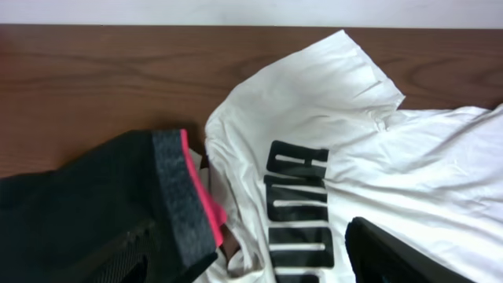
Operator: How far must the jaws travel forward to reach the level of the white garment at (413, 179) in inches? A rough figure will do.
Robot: 9in
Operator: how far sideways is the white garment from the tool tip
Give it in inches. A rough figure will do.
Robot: 9in right
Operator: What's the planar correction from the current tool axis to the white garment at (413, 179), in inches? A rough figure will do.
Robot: 9in right, 5in down
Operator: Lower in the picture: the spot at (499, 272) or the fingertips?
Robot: the spot at (499, 272)
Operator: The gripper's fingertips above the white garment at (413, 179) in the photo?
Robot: no
